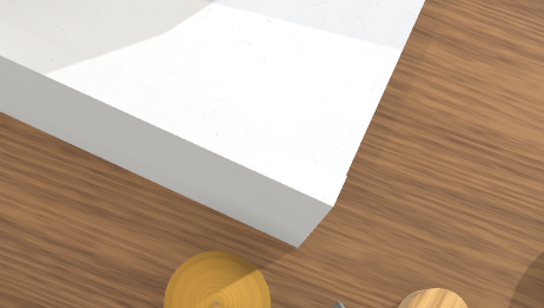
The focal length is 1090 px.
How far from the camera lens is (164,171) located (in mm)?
573

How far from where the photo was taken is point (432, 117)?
675 millimetres

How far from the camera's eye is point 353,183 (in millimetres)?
667

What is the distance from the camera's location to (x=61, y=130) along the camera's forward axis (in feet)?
1.986

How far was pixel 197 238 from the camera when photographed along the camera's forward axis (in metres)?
0.659

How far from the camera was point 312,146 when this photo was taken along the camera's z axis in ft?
1.367

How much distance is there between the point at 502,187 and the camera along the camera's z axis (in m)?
0.670

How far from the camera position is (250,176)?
1.428 feet
